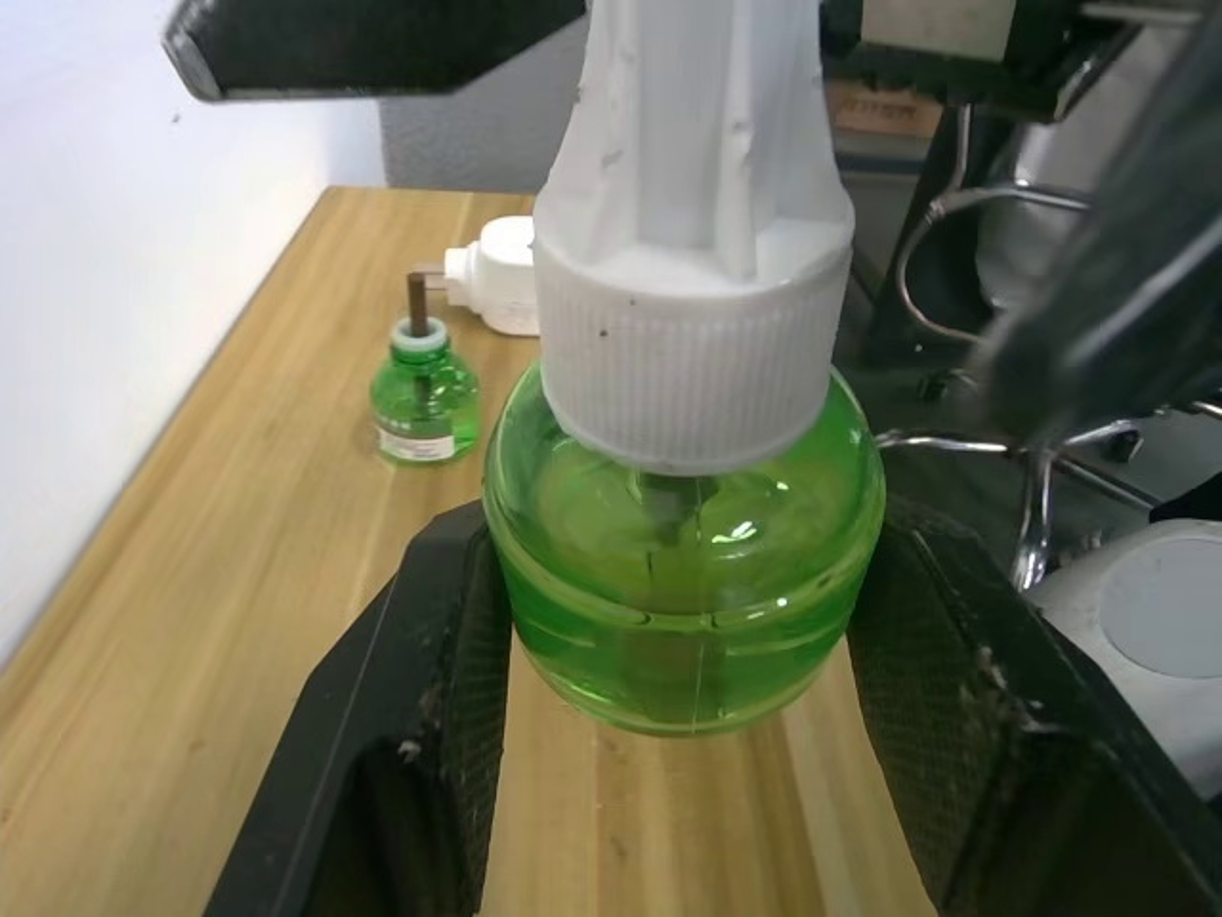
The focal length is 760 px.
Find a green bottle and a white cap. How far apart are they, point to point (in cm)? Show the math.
Green bottle: pixel (684, 602), depth ≈ 7.0 cm
White cap: pixel (694, 211), depth ≈ 5.5 cm
Difference in the image plane ≈ 3.1 cm
Depth difference = 7.0 - 5.5 = 1.5 cm
Distance = √(difference in the image plane² + depth difference²) = √(3.1² + 1.5²) = 3.4 cm
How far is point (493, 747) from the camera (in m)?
0.074
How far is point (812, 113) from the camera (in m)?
0.055
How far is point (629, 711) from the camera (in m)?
0.080
